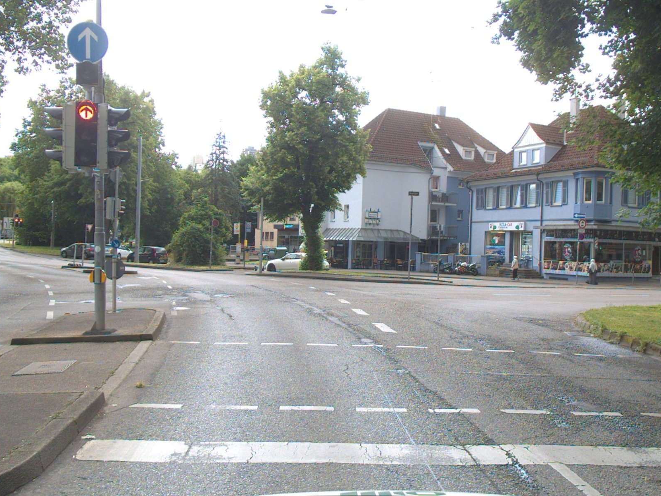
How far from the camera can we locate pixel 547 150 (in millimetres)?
47511

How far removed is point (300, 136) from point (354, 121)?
3282mm

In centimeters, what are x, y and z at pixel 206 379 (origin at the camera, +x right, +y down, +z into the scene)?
(-137, 138, 745)

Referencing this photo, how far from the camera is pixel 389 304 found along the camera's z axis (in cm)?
1868

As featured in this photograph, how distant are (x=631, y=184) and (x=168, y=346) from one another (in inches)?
527

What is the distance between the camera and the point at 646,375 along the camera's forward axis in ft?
27.8

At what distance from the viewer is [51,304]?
54.1 ft

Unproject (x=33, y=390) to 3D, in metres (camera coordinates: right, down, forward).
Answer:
(-2.95, 1.35, 6.76)

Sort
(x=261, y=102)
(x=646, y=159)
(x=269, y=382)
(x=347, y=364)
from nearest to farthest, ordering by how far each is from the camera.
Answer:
(x=269, y=382), (x=347, y=364), (x=646, y=159), (x=261, y=102)

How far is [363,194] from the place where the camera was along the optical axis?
56440 mm

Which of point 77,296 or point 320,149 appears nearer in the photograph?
point 77,296

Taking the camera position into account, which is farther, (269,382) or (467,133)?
(467,133)

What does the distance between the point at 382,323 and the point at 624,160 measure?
6530 mm

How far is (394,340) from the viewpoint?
10865 mm

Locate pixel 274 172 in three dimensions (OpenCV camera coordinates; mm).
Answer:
(-2941, -3777, 35057)

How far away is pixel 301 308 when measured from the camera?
16240 millimetres

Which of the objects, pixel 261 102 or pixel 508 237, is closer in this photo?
pixel 261 102

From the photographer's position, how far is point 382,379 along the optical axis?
7657 millimetres

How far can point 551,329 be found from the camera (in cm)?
1362

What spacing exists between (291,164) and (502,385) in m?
31.8

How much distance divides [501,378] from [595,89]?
11.2 metres

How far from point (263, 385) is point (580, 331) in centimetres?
858

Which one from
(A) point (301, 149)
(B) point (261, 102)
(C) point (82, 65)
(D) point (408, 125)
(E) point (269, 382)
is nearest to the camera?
(E) point (269, 382)
